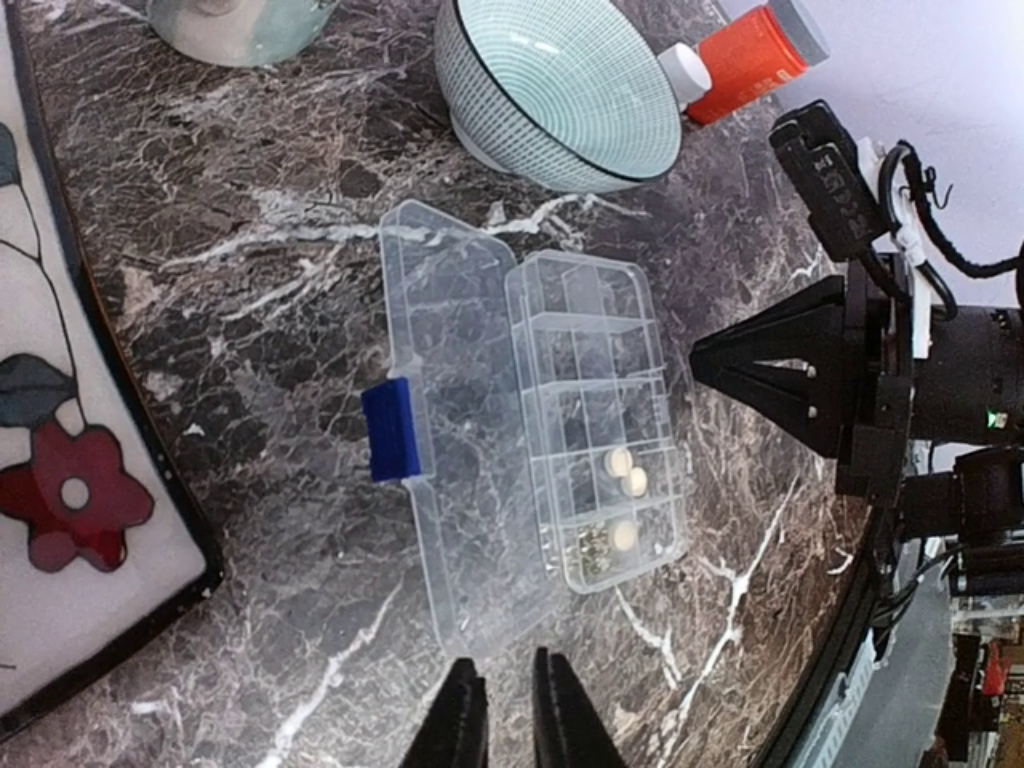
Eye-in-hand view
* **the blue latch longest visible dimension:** 25 millimeters
